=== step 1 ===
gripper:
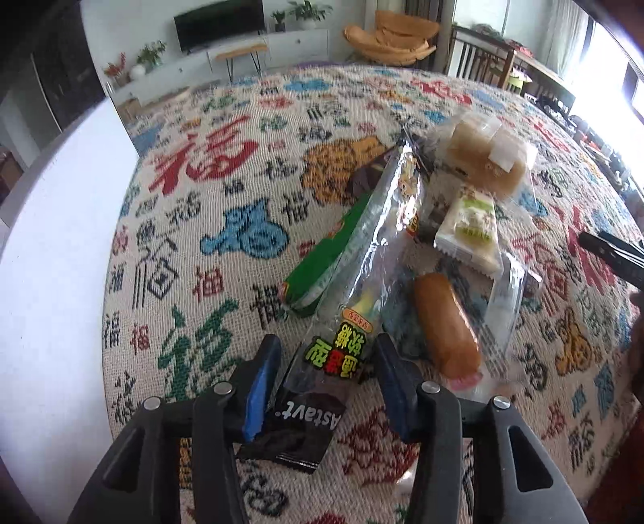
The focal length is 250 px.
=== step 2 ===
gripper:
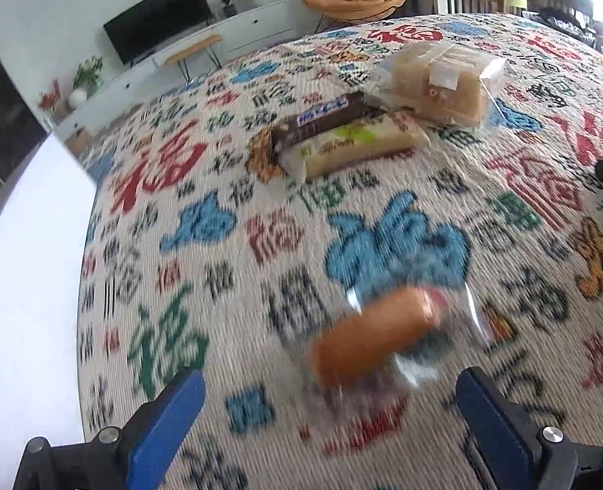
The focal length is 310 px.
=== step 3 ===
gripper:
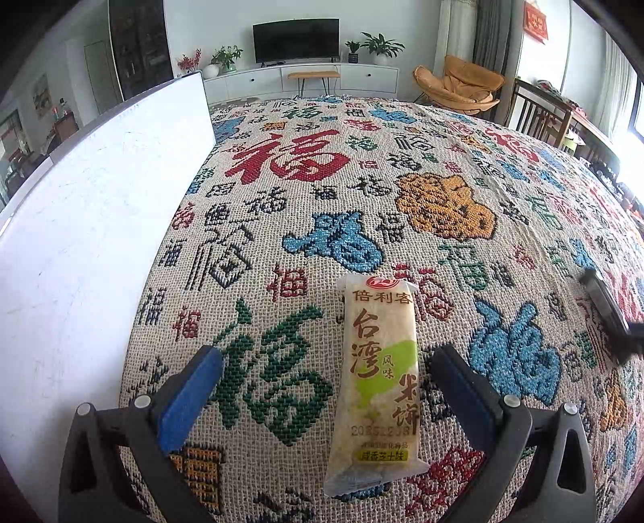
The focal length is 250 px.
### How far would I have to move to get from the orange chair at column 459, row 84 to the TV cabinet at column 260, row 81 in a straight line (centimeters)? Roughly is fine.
approximately 190 centimetres

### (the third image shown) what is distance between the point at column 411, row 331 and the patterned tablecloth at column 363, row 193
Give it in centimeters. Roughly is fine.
approximately 12 centimetres

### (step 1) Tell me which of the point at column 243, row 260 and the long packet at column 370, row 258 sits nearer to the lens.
the long packet at column 370, row 258

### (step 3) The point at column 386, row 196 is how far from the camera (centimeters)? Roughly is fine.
approximately 18 centimetres

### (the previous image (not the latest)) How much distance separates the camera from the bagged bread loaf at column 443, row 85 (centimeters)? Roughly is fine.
approximately 18 centimetres

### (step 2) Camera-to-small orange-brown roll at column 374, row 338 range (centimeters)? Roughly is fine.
approximately 12 centimetres

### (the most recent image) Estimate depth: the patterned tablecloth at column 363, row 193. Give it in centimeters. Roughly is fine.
approximately 19 centimetres

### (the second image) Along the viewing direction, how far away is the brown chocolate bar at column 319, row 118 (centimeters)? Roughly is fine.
approximately 22 centimetres

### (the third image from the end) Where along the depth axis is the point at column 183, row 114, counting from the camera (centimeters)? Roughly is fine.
approximately 28 centimetres

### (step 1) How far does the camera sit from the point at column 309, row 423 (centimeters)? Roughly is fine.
approximately 10 centimetres

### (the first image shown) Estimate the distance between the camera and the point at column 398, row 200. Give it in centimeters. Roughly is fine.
approximately 13 centimetres

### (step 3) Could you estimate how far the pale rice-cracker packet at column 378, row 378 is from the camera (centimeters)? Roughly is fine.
approximately 9 centimetres

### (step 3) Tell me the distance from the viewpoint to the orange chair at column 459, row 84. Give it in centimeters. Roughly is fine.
approximately 142 centimetres

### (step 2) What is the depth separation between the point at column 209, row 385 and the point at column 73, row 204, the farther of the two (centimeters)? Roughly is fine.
approximately 12 centimetres

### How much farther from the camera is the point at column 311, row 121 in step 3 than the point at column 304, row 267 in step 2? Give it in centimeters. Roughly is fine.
13 centimetres

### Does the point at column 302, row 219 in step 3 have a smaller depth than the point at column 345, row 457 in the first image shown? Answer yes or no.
no

